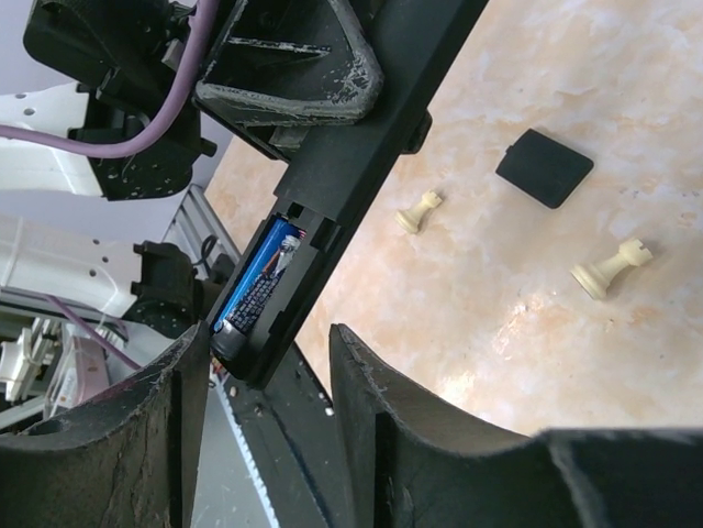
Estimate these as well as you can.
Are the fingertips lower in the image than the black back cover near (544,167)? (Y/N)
Y

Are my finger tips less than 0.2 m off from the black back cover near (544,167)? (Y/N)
N

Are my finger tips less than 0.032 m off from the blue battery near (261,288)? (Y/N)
Y

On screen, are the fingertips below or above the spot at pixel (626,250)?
below

